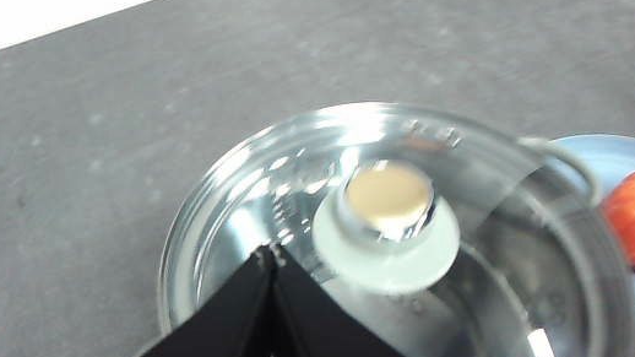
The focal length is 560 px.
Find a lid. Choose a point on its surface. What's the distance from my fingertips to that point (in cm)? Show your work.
Where the fingertips would meet: at (269, 262), depth ≈ 13.3 cm
Lid: at (439, 228), depth ≈ 26.0 cm
Ahead = object depth - fingertip depth = 26.0 - 13.3 = 12.7 cm
Right of the fingertips ≈ 7.9 cm
Down from the fingertips ≈ 1.0 cm
Total distance = √(ahead² + right² + down²) = √(12.7² + 7.9² + 1.0²) = 15.0 cm
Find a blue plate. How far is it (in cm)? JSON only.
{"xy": [613, 156], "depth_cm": 49.6}
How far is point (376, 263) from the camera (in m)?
0.26
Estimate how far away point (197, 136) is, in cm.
58.1
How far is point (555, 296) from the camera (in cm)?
31.9
